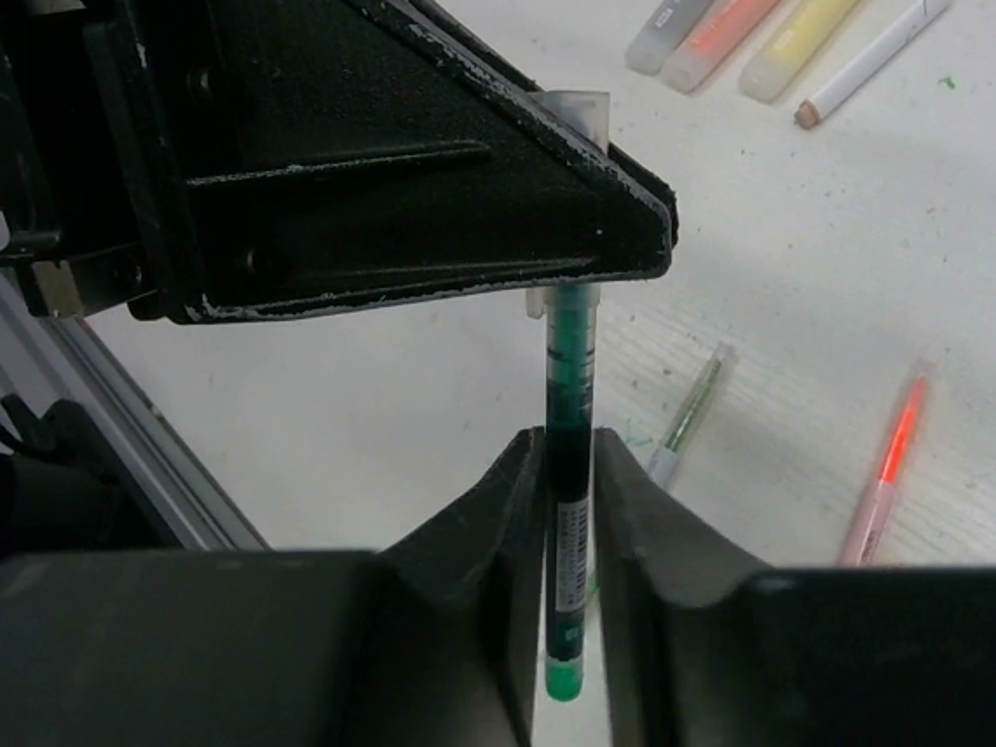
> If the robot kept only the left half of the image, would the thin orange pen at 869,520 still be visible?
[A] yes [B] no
[B]
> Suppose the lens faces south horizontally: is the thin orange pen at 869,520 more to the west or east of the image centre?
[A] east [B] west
[B]
